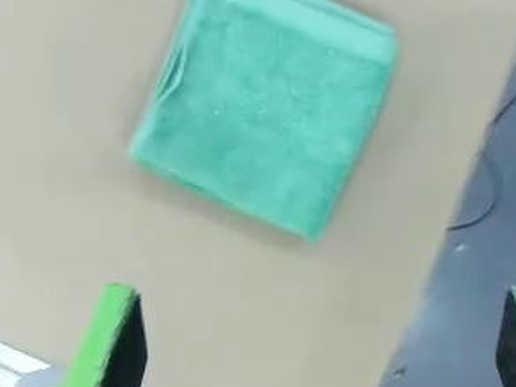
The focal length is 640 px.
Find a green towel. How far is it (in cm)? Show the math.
Pixel: (260, 117)
Edge pixels: (169, 56), (365, 140)
Size in the image = √((365 − 169)² + (140 − 56)²) = 213 px
Actual size ≈ 16.9 cm
Distance from the camera = focal length × actual size / size in the image = 640 × 16.9 / 213 = 50.8 cm
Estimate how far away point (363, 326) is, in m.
0.54
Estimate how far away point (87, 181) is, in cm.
50.4
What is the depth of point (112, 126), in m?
0.51
